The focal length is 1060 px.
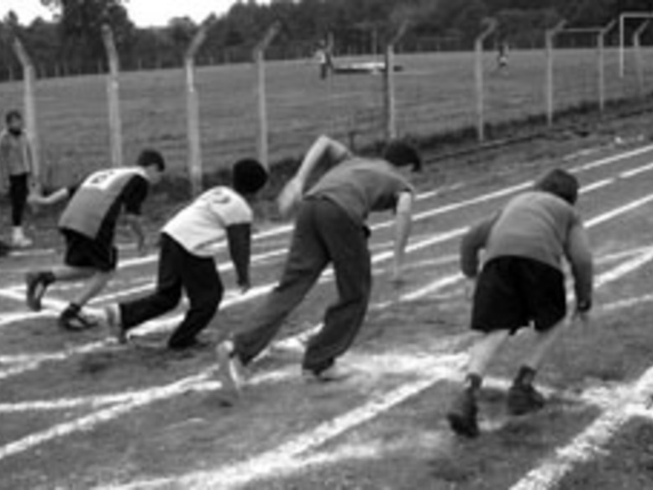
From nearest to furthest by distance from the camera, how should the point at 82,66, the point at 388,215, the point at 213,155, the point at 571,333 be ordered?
the point at 571,333 → the point at 388,215 → the point at 213,155 → the point at 82,66

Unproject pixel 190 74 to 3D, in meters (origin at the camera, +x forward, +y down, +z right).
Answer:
(14.62, -2.34, -1.87)

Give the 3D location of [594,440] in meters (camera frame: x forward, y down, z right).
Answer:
(5.46, 1.01, 1.38)

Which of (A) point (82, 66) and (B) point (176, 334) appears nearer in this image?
(B) point (176, 334)

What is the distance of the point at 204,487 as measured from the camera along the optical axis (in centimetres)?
504

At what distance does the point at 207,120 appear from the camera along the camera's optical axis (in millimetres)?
29223

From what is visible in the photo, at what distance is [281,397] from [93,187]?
2726 millimetres

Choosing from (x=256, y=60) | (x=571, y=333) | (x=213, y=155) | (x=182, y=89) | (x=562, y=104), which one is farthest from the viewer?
(x=182, y=89)

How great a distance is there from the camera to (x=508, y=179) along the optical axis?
1601 cm

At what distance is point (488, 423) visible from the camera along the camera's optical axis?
228 inches

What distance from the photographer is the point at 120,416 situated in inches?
243

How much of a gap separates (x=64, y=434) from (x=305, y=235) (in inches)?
71.0

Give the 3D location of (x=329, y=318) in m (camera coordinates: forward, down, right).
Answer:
(6.53, 0.45, 0.02)

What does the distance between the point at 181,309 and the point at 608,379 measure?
150 inches

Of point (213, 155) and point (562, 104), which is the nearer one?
point (213, 155)

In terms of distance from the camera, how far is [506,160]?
60.6 feet

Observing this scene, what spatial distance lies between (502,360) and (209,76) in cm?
5422

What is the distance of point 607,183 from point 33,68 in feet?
26.5

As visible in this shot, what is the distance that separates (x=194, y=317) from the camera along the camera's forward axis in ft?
24.6

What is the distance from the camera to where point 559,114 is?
82.1ft

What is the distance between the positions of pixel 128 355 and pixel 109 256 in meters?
1.08

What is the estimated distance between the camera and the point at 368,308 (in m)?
8.54

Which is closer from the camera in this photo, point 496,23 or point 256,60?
point 256,60
